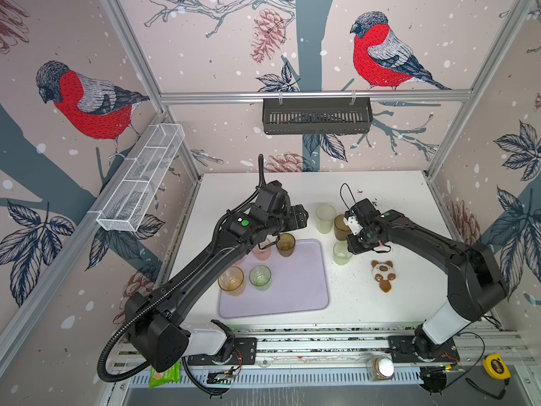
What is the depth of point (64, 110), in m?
0.595
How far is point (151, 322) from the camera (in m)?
0.386
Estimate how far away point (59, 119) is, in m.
0.591
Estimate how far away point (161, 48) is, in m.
0.836
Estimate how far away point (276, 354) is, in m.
0.745
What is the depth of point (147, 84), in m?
0.879
